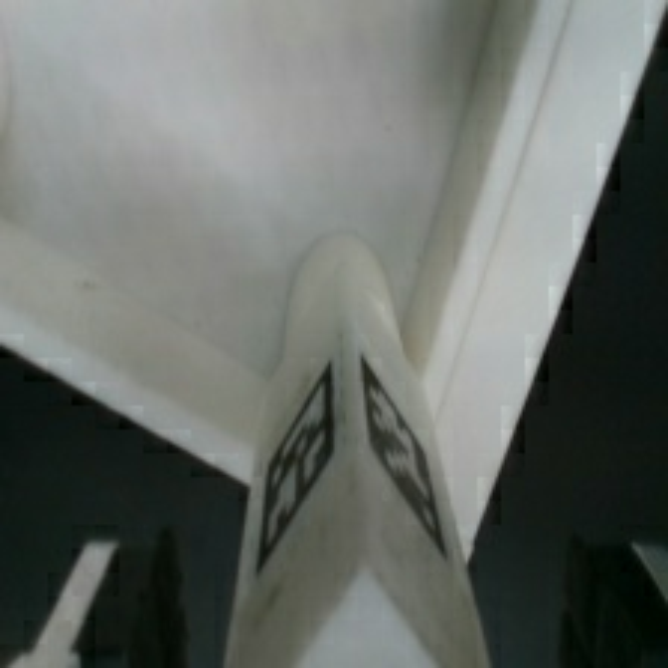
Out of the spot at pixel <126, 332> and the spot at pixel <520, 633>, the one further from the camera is the spot at pixel <520, 633>.
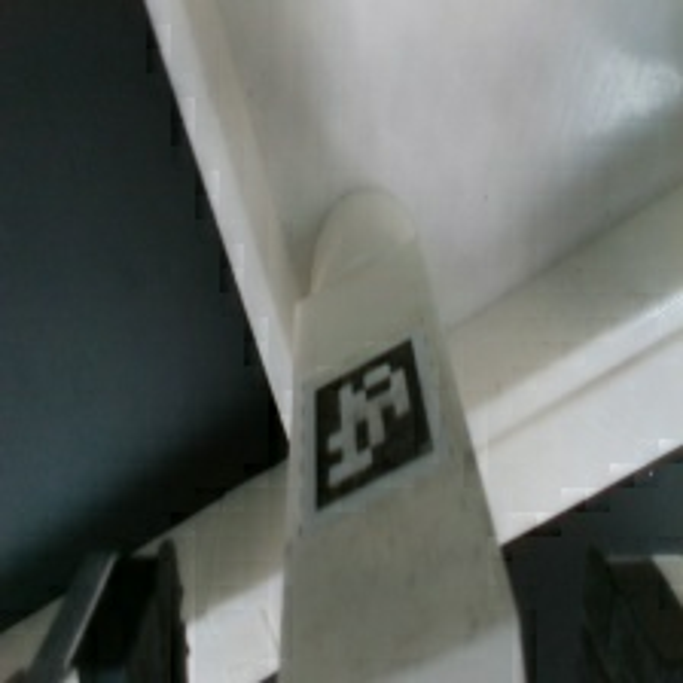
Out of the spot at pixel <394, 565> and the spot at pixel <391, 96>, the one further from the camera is the spot at pixel <391, 96>.
